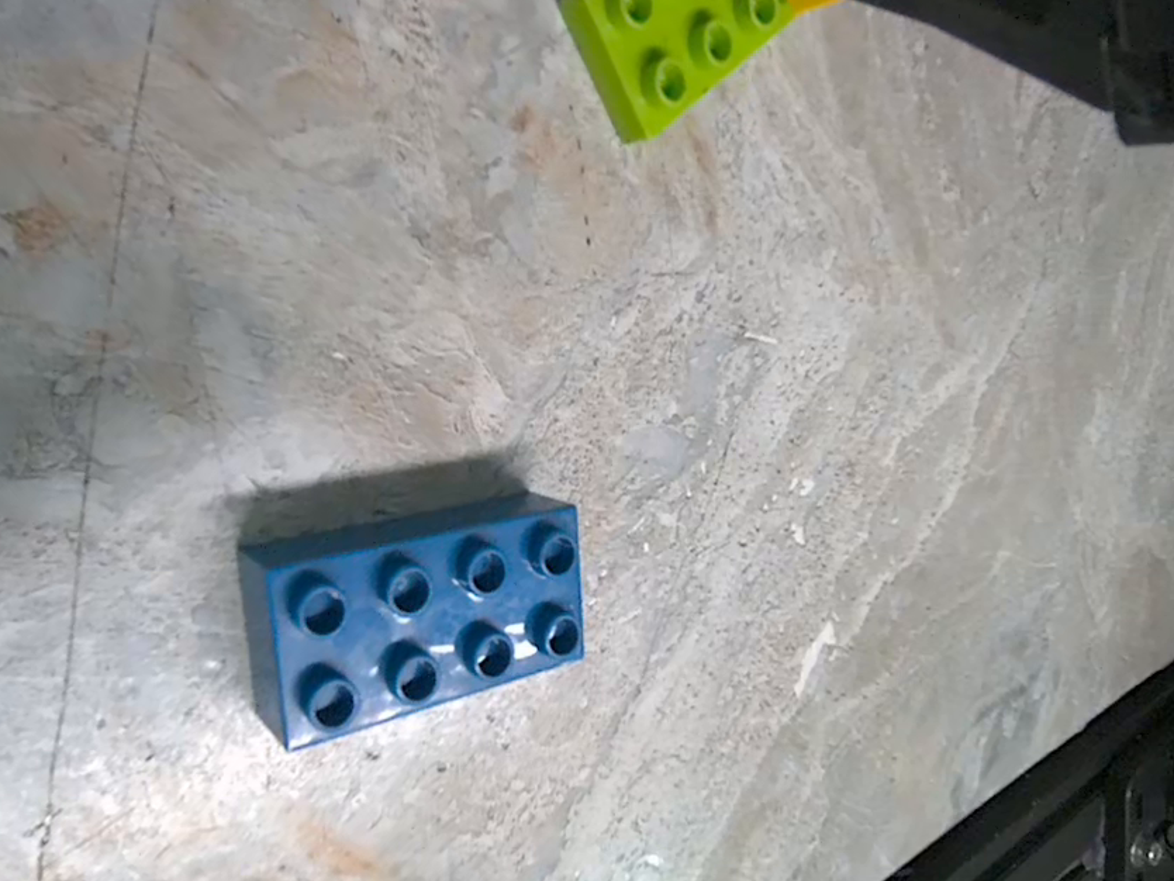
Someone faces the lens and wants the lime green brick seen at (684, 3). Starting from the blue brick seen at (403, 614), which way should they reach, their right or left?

left

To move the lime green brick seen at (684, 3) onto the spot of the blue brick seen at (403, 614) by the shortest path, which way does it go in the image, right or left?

left

